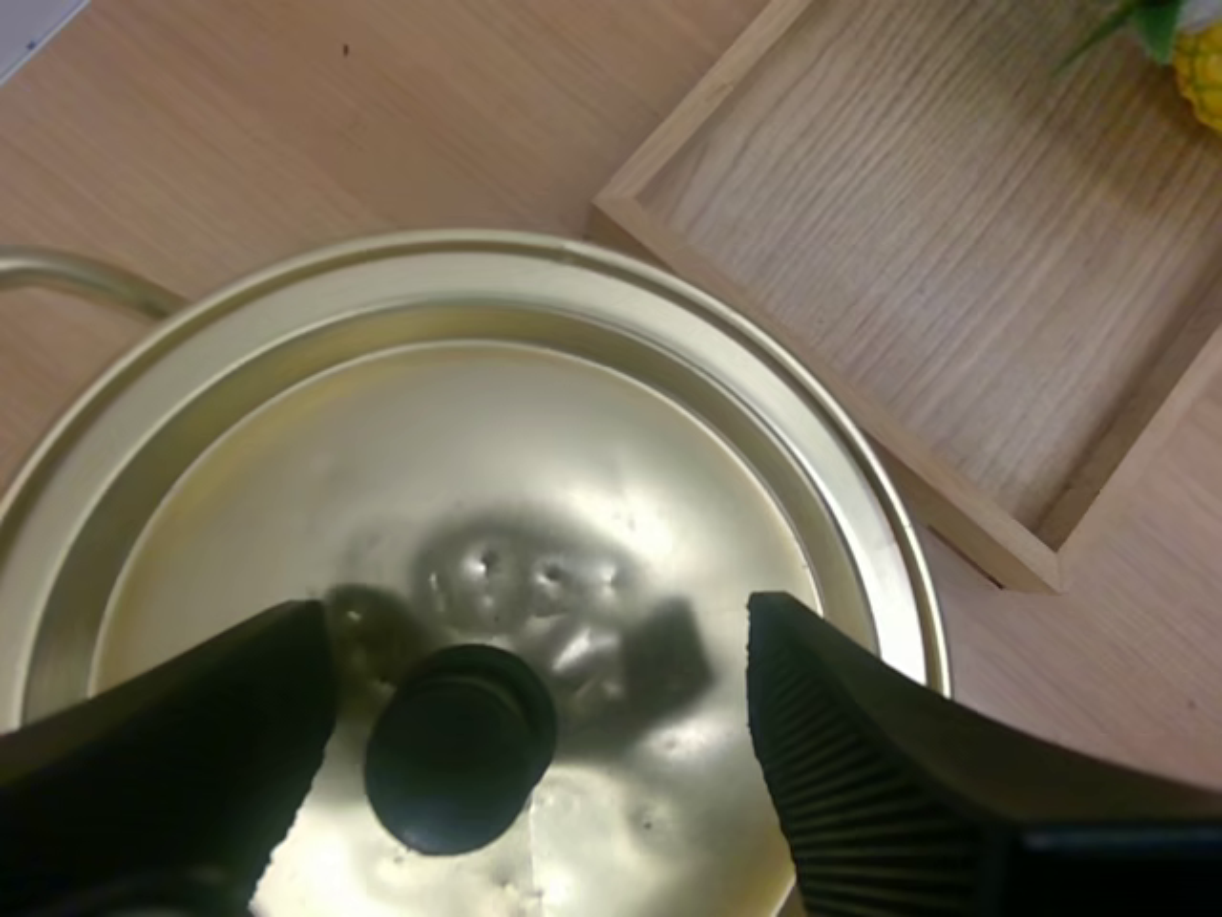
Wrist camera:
Express the location of the black knob relative to the camera as a 3D vector in metres, with the axes being x right, y down, z forward. [-0.023, 0.041, 0.103]
Report x, y, z in metres for the lid, relative to the camera, with axes x right, y down, z forward. [-0.022, -0.003, 0.137]
